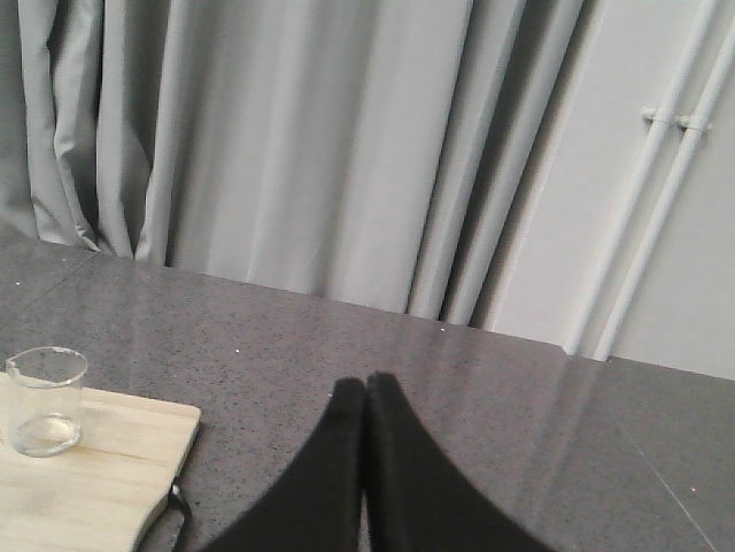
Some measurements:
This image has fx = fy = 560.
Q1. Does the spot at pixel (427, 50) appear closer to the camera than the spot at pixel (405, 443) in this picture?
a: Yes
b: No
A1. b: No

Q2. Estimate the true distance between the spot at pixel (209, 159) and the spot at pixel (427, 50).
a: 31.3 inches
b: 12.6 inches
c: 19.9 inches
A2. b: 12.6 inches

Q3. Distance from camera to the spot at pixel (215, 119): does it exceed 39 inches?
a: No
b: Yes
A3. a: No

